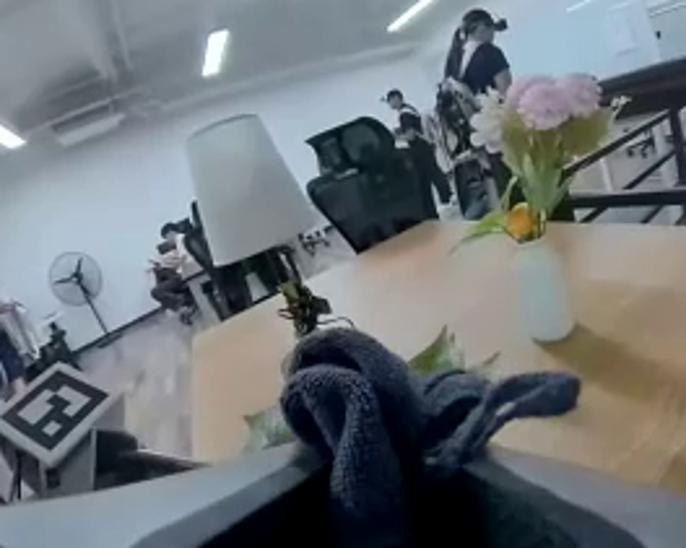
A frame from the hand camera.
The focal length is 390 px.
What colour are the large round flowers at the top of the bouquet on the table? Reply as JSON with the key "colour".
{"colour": "pink"}
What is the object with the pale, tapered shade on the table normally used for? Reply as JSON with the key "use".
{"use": "giving light"}
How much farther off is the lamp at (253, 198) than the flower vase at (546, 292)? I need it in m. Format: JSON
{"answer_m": 0.083}
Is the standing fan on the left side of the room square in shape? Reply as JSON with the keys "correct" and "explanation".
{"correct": false, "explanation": "The standing fan on the left is round, not square."}
